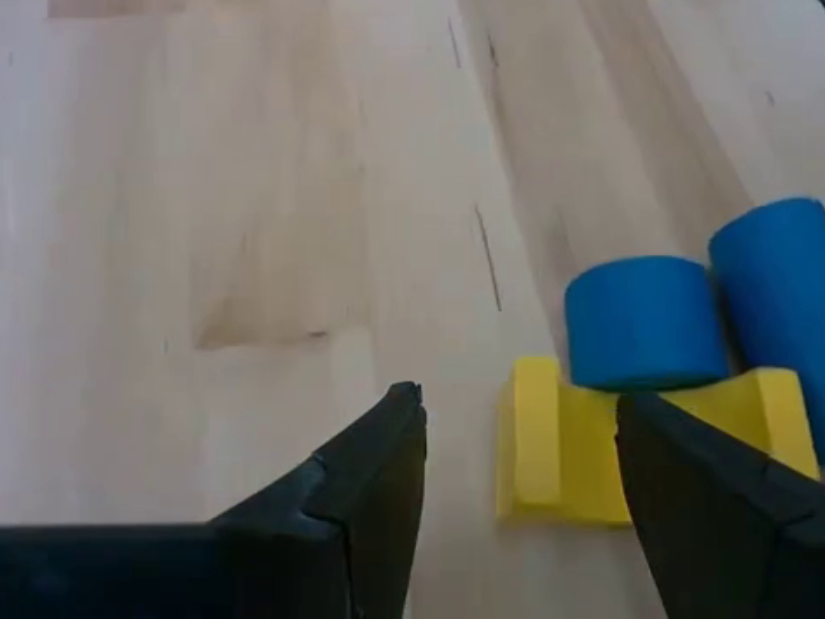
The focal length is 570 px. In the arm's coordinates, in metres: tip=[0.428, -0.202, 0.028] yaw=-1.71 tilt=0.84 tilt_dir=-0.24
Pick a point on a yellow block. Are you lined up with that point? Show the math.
Yellow block: at (589, 464)
Spot straight below the gripper: (519, 414)
Error right in the image ≈ 0.019 m
Error up in the image ≈ -0.005 m
Image right, in the arm's axes = (cos(yaw), sin(yaw)) = (cos(-1.71), sin(-1.71)) = (-0.139, -0.990)
Image up, in the arm's axes = (-sin(yaw), cos(yaw)) = (0.990, -0.139)
Move = error right × image right + error up × image up = 0.019 × (-0.139, -0.990) + (-0.005) × (0.990, -0.139) = (-0.008, -0.018) m
Target = tip + move = (0.428, -0.202) + (-0.008, -0.018) = (0.420, -0.220) m
Length of the move = √((-0.008)² + (-0.018)²) = 0.01970 m
Lined up (within 0.02 m)? 0.01970 < 0.02, so yes
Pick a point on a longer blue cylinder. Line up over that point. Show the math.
Longer blue cylinder: at (818, 326)
Spot straight below the gripper: (519, 414)
Error right in the image ≈ 0.069 m
Error up in the image ≈ 0.022 m
Image right, in the arm's axes = (cos(yaw), sin(yaw)) = (cos(-1.71), sin(-1.71)) = (-0.139, -0.990)
Image up, in the arm's axes = (-sin(yaw), cos(yaw)) = (0.990, -0.139)
Move = error right × image right + error up × image up = 0.069 × (-0.139, -0.990) + 0.022 × (0.990, -0.139) = (0.012, -0.071) m
Target = tip + move = (0.428, -0.202) + (0.012, -0.071) = (0.440, -0.273) m
Length of the move = √(0.012² + (-0.071)²) = 0.072 m
Lined up before moving (within 0.02 m)? 0.072 ≥ 0.02, so no
